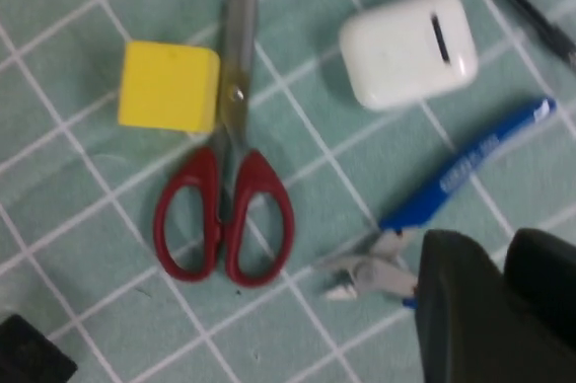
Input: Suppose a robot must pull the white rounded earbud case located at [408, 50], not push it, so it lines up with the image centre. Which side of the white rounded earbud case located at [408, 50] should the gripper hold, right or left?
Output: left
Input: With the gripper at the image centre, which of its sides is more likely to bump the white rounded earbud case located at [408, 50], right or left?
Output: right
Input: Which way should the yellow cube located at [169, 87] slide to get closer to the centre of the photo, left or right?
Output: right
